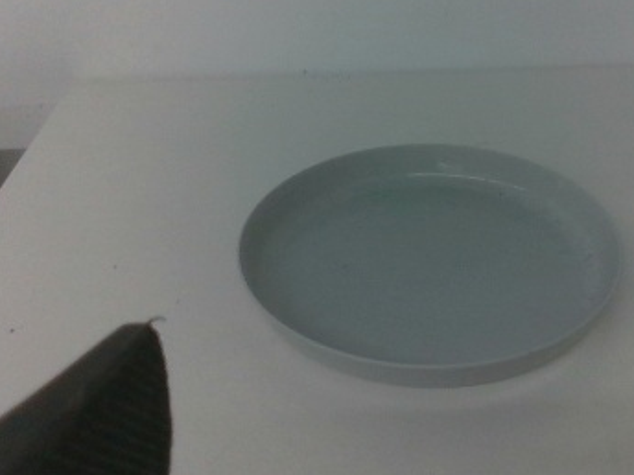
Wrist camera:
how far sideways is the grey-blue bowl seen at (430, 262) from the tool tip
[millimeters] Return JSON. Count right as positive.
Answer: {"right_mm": 14}
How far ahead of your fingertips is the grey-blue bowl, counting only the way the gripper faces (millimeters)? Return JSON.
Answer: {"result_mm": 273}
